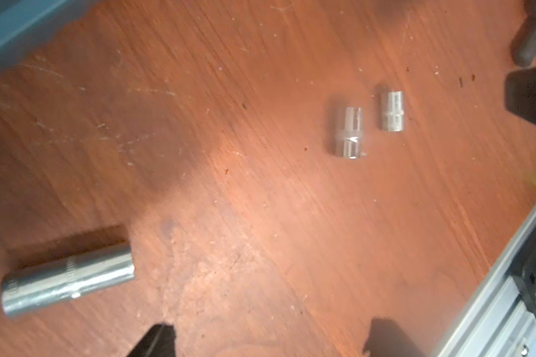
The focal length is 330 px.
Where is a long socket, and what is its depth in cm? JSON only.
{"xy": [66, 278], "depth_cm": 13.5}
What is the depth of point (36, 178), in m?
0.142
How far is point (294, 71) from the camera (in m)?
0.193
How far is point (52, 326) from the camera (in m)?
0.147
